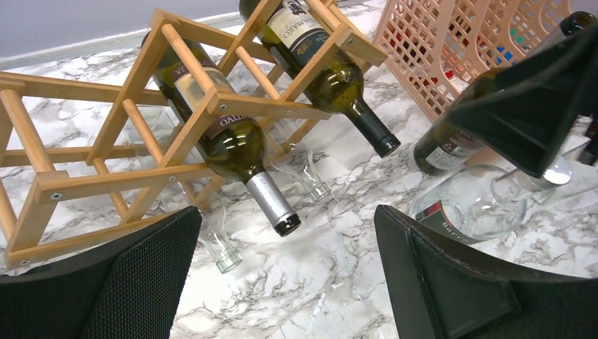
Okay, point [396, 176] versus point [105, 313]: which one's closer to the camera?
Answer: point [105, 313]
How far is point [70, 109] from me, looking through this camera in cm?
Answer: 51.8
What's the camera depth reading for point [244, 62] in cm?
Answer: 38.9
I want to know how far point [130, 39] is from point [105, 313]. Answer in cm.
Answer: 65.0
how far away is point [130, 39] from the camera in this shot
Answer in cm.
Answer: 58.4
please estimate depth for point [183, 150]
Answer in cm.
Answer: 31.0
Depth of point [480, 192] from the viewer in cm?
Answer: 35.2
